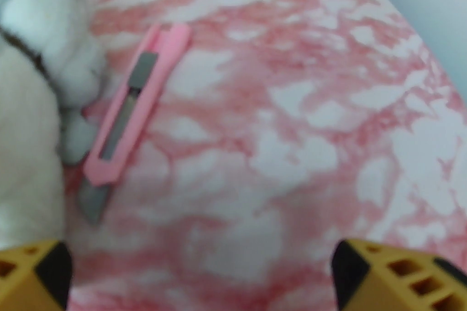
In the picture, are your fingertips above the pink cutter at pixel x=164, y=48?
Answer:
No.
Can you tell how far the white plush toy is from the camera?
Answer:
Roughly 12 cm from the viewpoint.
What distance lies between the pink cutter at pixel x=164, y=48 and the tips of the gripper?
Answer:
The gap is 19 cm.
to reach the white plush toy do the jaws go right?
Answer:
No.
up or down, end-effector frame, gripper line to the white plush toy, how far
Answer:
Estimate: 4 cm up.
